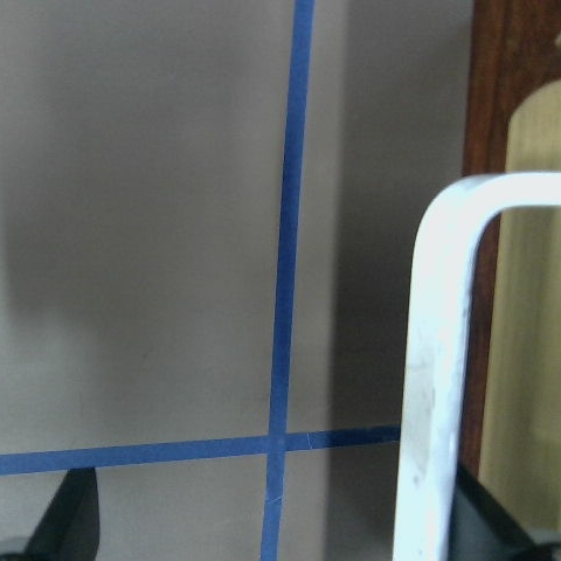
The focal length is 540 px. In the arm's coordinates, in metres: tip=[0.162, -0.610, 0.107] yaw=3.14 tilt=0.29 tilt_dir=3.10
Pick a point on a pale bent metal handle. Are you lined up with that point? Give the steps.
Pale bent metal handle: at (456, 216)
Spot straight below the gripper: (177, 371)
Offset right in the image: about 0.040 m
Offset up in the image: about 0.075 m
Image right, in the arm's axes = (cos(yaw), sin(yaw)) = (cos(3.14), sin(3.14)) = (-1.000, 0.002)
Image up, in the arm's axes = (-sin(yaw), cos(yaw)) = (-0.002, -1.000)
Move = offset right * image right + offset up * image up = 0.040 * (-1.000, 0.002) + 0.075 * (-0.002, -1.000) = (-0.040, -0.075) m
Target = tip + move = (0.162, -0.610) + (-0.040, -0.075) = (0.122, -0.685) m
Distance to move = sqrt((-0.040)^2 + (-0.075)^2) = 0.085 m
Lined up (within 0.02 m)? 0.085 >= 0.02, so no
